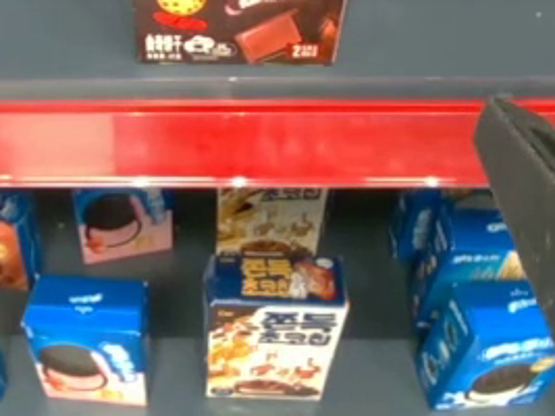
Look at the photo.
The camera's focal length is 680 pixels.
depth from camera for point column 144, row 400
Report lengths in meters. Approx. 0.597 meters.
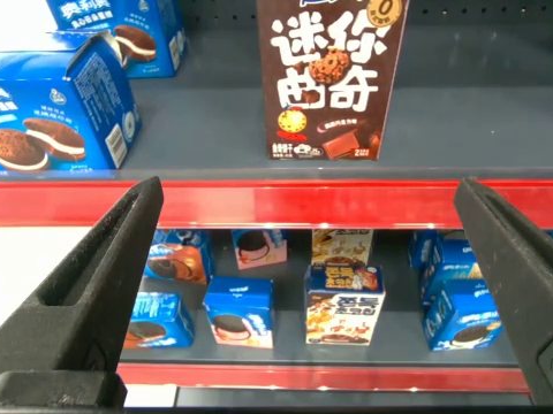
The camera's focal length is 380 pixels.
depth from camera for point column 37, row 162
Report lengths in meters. Approx. 0.288 meters.
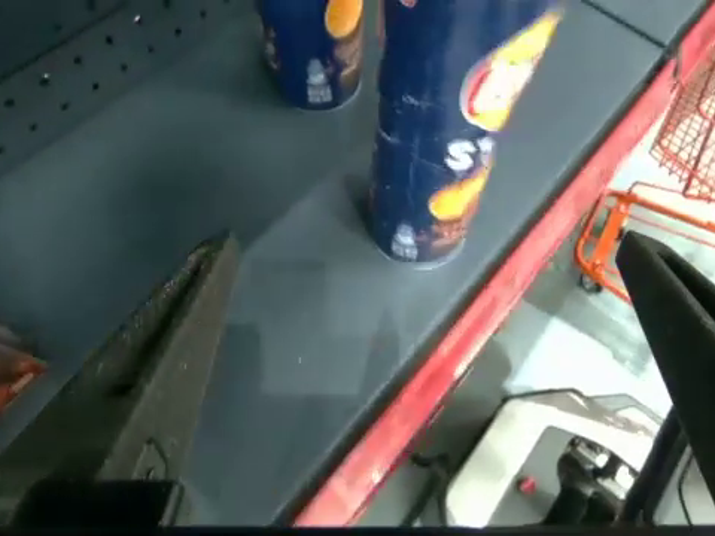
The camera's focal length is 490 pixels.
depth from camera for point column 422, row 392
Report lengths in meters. Approx. 0.287 meters.
